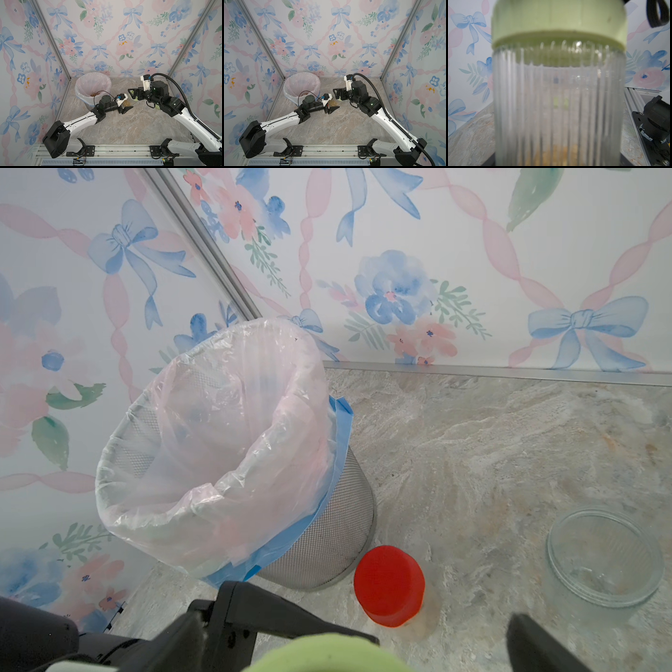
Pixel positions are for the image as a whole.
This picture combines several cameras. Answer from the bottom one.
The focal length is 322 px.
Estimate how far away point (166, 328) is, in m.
0.68
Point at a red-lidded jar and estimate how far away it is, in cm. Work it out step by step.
Pixel: (390, 583)
Edge pixels: (365, 612), (425, 577)
Span in pixels = √((425 − 365)² + (612 − 577)²) = 69 px
Actual span ≈ 6.9 cm
Depth = focal length × actual span ÷ span in pixels = 322 × 6.9 ÷ 69 = 32.2 cm
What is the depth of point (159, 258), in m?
0.66
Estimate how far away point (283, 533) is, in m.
0.33
